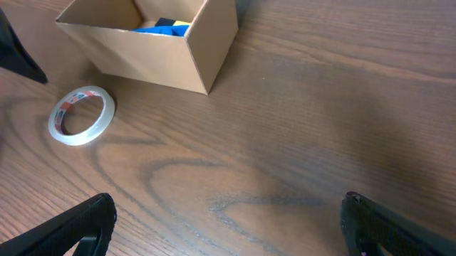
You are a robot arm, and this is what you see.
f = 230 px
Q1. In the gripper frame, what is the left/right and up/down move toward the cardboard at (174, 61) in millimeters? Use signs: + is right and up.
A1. (-62, 28)

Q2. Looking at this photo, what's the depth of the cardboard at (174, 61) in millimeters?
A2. 276

